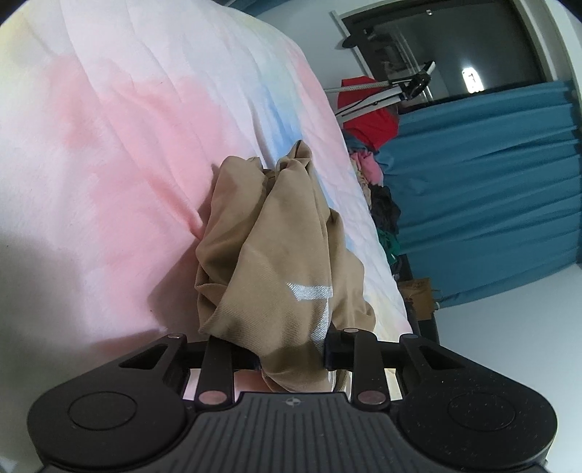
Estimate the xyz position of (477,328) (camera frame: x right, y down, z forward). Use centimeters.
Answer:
(144.4, 59.3, 170.2)

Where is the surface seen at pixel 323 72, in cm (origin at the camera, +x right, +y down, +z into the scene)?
(18.8, -115.4, 144.6)

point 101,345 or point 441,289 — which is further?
point 441,289

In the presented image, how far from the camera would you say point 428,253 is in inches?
74.38

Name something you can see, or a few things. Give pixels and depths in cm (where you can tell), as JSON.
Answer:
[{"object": "pastel bed", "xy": [109, 146], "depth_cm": 11.4}, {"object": "tan garment", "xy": [279, 254]}]

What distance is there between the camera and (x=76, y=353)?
8.3cm

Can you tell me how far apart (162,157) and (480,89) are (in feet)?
6.970

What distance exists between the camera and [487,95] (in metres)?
1.144

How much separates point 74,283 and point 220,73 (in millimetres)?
243

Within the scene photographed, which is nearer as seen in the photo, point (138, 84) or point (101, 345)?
point (101, 345)

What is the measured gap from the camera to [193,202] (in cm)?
17.1

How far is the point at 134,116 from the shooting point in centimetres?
13.1

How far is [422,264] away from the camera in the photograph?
1.957 m

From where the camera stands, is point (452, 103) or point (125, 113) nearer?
point (125, 113)

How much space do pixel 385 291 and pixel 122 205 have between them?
664mm

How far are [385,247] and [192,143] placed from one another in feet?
4.498

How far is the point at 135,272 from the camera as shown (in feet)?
0.401

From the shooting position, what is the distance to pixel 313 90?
1.749ft
